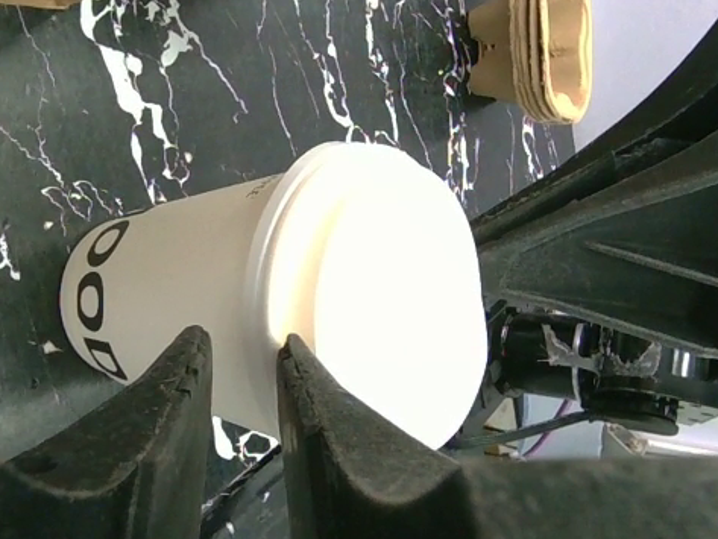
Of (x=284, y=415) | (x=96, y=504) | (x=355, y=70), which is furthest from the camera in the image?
(x=355, y=70)

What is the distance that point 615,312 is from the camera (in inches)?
8.50

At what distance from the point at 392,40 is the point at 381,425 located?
352mm

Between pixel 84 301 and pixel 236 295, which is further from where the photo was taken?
pixel 84 301

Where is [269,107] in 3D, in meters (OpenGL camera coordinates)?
(-0.043, 0.078, -0.312)

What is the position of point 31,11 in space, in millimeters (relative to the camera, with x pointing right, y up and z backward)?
(-112, 89, -209)

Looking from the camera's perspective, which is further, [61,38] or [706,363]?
[706,363]

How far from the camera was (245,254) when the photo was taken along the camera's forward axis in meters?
0.155

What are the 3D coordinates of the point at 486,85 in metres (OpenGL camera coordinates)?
(0.089, 0.132, -0.490)

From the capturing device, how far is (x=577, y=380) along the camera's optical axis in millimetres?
487

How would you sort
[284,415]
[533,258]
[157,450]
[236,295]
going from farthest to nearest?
[533,258] → [236,295] → [284,415] → [157,450]

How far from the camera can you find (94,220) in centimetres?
23.1

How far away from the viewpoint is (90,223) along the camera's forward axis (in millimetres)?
230

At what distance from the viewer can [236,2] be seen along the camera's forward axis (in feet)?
0.960

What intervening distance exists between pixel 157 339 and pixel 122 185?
89 mm

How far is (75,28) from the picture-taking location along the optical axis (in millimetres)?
223

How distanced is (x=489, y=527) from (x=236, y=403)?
13.1cm

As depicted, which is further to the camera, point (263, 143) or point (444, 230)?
point (263, 143)

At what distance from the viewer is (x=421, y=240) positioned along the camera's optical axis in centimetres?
18.1

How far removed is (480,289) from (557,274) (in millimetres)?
23

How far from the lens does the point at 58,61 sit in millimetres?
217

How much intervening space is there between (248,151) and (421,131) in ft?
0.547

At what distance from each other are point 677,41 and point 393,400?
61.7cm
